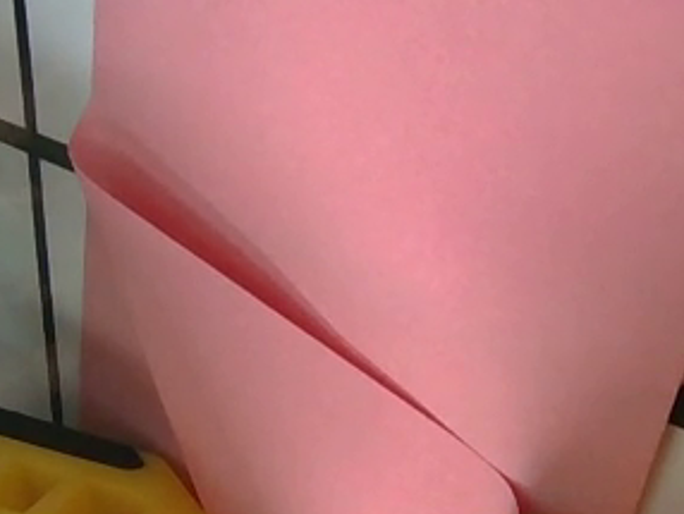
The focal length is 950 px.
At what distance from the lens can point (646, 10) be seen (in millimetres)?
72

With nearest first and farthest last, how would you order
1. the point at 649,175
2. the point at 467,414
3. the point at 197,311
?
the point at 649,175 < the point at 467,414 < the point at 197,311

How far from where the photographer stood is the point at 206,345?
13.1cm

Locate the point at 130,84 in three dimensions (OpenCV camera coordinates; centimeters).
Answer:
(-2.8, -2.3, 13.2)

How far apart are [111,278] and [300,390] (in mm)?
44

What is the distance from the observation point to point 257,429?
127 mm

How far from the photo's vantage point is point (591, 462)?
87 millimetres

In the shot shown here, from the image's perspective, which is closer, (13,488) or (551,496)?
(551,496)

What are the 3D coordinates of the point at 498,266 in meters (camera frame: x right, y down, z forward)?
(0.015, 0.001, 0.090)

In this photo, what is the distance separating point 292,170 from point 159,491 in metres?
0.057

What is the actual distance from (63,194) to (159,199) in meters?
0.028

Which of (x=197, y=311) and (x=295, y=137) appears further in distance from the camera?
(x=197, y=311)

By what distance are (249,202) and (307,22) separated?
2.5 cm

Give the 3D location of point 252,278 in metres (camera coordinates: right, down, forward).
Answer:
(-0.011, 0.003, 0.121)

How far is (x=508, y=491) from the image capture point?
0.095 metres

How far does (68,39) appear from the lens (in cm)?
14.1

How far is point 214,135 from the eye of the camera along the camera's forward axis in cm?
12.0

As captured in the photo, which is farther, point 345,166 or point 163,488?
point 163,488

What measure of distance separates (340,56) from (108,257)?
62mm

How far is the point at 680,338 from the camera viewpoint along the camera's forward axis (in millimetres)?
76

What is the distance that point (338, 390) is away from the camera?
112 millimetres

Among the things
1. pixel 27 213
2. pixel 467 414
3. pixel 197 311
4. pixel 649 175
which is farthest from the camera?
pixel 27 213
